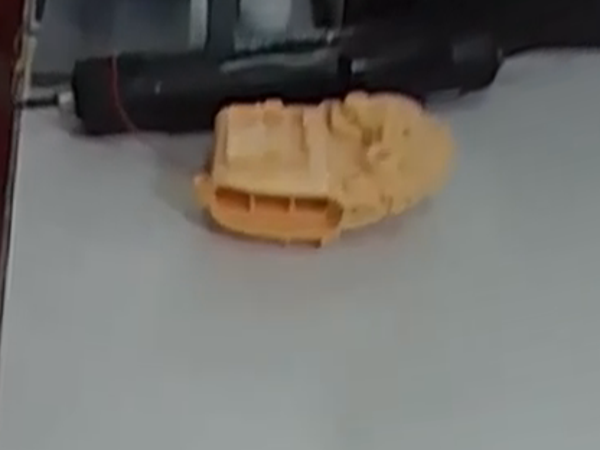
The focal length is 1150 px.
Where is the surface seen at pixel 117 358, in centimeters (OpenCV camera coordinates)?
(-9.5, 6.9, 59.6)

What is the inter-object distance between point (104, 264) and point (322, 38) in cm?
14.6

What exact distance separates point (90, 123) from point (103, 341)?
0.12m

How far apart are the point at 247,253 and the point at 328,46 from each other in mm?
111

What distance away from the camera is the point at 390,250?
1.617 feet

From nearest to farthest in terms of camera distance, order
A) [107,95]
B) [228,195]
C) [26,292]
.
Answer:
[228,195], [107,95], [26,292]

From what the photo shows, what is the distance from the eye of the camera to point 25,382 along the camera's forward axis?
0.64 m

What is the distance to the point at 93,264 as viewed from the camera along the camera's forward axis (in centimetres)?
55.1

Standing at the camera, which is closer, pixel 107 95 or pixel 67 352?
pixel 107 95

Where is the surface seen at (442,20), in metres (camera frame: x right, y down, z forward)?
(0.074, -0.105, 0.606)

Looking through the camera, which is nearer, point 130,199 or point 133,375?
point 130,199

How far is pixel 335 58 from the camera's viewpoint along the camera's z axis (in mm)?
539

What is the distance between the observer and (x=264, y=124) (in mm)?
497

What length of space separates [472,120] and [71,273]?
21.2 centimetres

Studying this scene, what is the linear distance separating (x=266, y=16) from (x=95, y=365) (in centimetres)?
20.6

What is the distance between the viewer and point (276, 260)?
49.0 centimetres

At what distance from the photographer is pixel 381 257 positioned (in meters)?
0.49

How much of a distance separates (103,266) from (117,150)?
64mm

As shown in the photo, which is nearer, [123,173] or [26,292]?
[123,173]

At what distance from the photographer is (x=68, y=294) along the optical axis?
0.58 metres

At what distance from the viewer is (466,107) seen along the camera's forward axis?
1.887ft

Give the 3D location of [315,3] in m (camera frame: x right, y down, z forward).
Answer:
(0.009, -0.130, 0.694)

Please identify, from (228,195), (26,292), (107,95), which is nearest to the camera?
(228,195)
